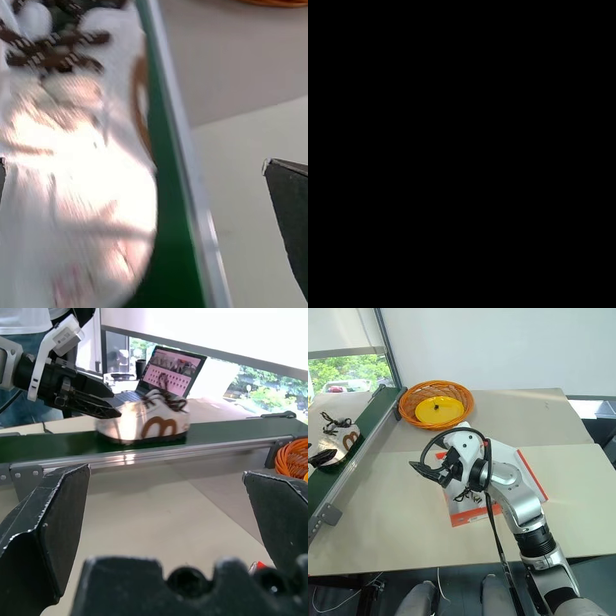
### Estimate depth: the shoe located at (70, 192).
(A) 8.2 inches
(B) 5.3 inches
B

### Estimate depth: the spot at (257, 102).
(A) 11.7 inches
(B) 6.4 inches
A

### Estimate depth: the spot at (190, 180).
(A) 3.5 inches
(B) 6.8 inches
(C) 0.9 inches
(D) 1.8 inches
B

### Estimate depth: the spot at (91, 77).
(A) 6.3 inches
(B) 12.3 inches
A

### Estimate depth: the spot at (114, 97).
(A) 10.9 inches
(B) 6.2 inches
B

